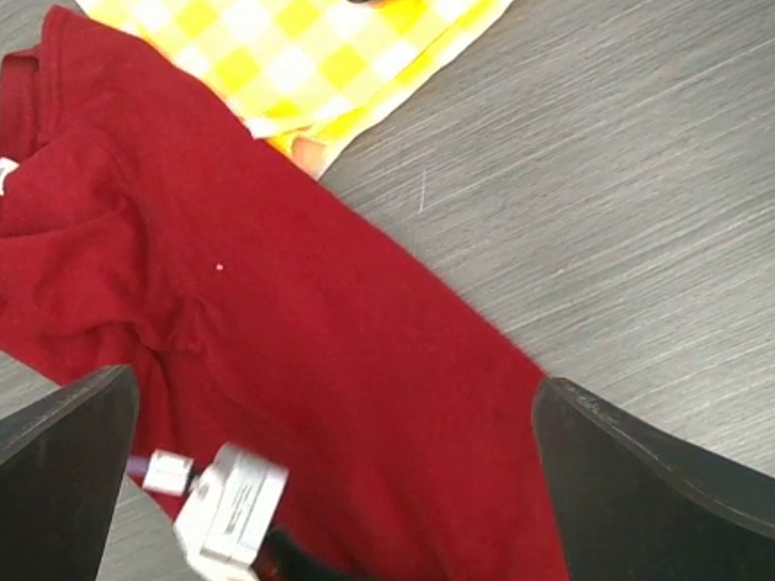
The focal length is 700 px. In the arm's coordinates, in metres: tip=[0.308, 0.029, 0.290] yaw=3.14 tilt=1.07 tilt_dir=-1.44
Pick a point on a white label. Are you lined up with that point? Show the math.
White label: at (6, 166)
Going straight down, the gripper lands at: (446, 419)
Error right in the picture ≈ -0.293 m
Error up in the picture ≈ 0.171 m
Picture right, in the arm's axes = (cos(yaw), sin(yaw)) = (cos(3.14), sin(3.14)) = (-1.000, 0.002)
Picture up, in the arm's axes = (-sin(yaw), cos(yaw)) = (-0.002, -1.000)
Move = error right × picture right + error up × picture up = -0.293 × (-1.000, 0.002) + 0.171 × (-0.002, -1.000) = (0.293, -0.172) m
Goal = tip + move = (0.308, 0.029) + (0.293, -0.172) = (0.601, -0.143) m
Distance to move = √(0.293² + (-0.172)²) = 0.340 m
Lined up (within 0.02 m)? 0.340 ≥ 0.02, so no
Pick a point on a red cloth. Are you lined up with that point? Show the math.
Red cloth: at (152, 241)
Going straight down, the gripper lands at: (446, 419)
Error right in the picture ≈ -0.186 m
Error up in the picture ≈ 0.115 m
Picture right, in the arm's axes = (cos(yaw), sin(yaw)) = (cos(3.14), sin(3.14)) = (-1.000, 0.002)
Picture up, in the arm's axes = (-sin(yaw), cos(yaw)) = (-0.002, -1.000)
Move = error right × picture right + error up × picture up = -0.186 × (-1.000, 0.002) + 0.115 × (-0.002, -1.000) = (0.186, -0.115) m
Goal = tip + move = (0.308, 0.029) + (0.186, -0.115) = (0.494, -0.086) m
Distance to move = √(0.186² + (-0.115)²) = 0.219 m
Lined up (within 0.02 m)? 0.219 ≥ 0.02, so no
